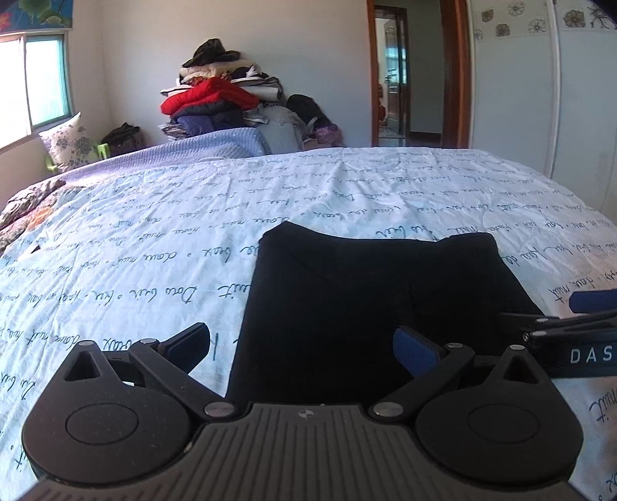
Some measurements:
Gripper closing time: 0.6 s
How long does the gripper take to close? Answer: The gripper takes 0.6 s to close.
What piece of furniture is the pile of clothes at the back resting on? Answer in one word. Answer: Bed
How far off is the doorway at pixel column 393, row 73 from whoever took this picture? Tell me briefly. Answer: Close to 345.6 centimetres.
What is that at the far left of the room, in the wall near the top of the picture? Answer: It is a window with daylight coming through.
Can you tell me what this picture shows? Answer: A robot gripper is in front of a dark folded cloth on a bed with a light patterned sheet, with a pile of clothes and an open doorway in the background.
